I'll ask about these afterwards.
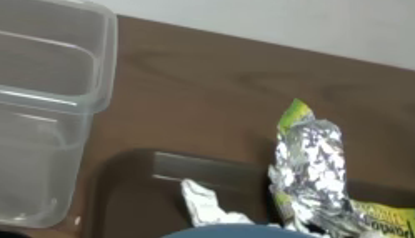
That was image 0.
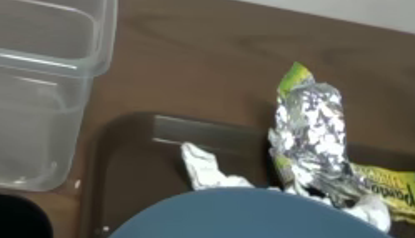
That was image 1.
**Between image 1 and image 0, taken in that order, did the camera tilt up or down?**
up

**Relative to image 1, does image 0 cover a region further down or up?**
up

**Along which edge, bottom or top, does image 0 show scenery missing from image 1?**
top

